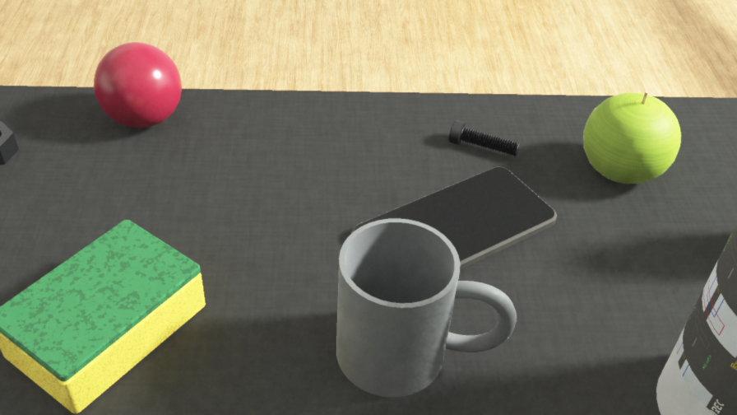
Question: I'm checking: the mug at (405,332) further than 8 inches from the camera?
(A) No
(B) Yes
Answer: (B) Yes

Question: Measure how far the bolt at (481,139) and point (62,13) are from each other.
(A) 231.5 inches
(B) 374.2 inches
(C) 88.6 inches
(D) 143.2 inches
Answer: (C) 88.6 inches

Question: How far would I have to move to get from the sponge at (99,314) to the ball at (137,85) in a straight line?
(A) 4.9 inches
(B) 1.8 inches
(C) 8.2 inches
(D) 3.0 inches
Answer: (C) 8.2 inches

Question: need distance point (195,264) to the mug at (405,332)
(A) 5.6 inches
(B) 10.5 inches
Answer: (A) 5.6 inches

